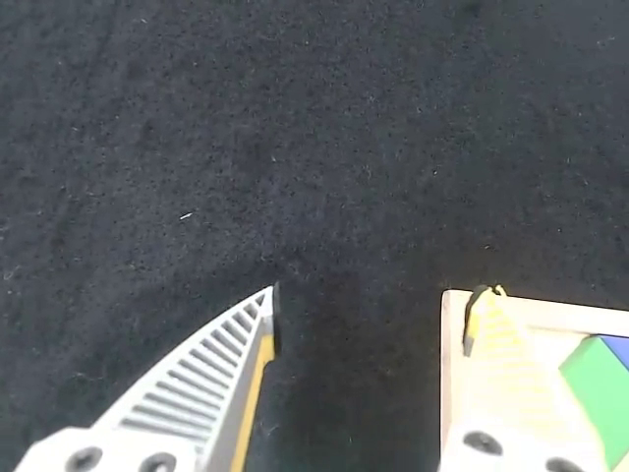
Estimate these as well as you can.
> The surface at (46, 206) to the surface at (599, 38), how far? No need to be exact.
26 cm
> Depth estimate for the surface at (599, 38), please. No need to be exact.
22 cm
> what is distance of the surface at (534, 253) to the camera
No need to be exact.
18 cm
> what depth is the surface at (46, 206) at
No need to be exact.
16 cm
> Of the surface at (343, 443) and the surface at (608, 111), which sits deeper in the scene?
The surface at (608, 111)
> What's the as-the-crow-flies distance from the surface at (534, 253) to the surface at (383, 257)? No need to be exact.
6 cm
